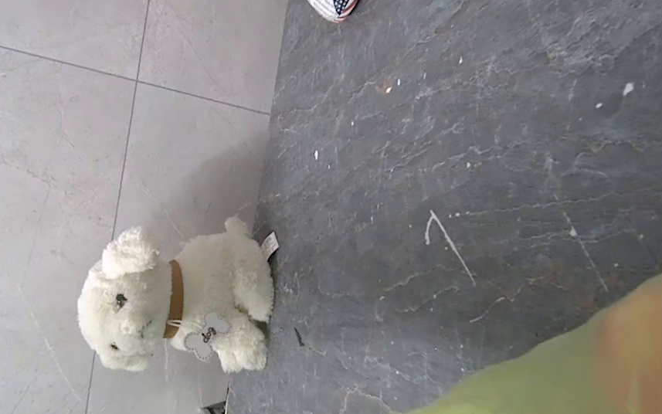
From the camera, how far is the spot at [263, 235]?
0.687m
What depth would a depth sensor at the camera report for the spot at [110, 256]?
0.556m
Along the viewing direction, how far away is the spot at [313, 66]?
0.624m
